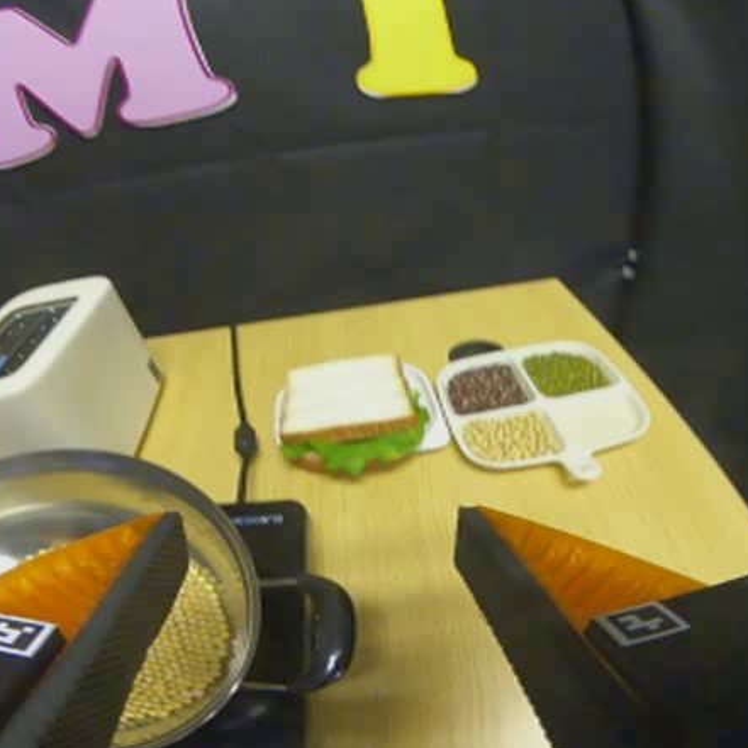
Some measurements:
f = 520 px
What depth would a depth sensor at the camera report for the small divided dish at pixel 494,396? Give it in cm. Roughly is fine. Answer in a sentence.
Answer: Looking through the camera, the small divided dish at pixel 494,396 is about 41 centimetres away.
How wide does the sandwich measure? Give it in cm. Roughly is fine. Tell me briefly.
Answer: The sandwich is roughly 11 centimetres across.
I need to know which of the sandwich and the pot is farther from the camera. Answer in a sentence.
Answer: Between the sandwich and the pot, the more distant from the lens is the sandwich.
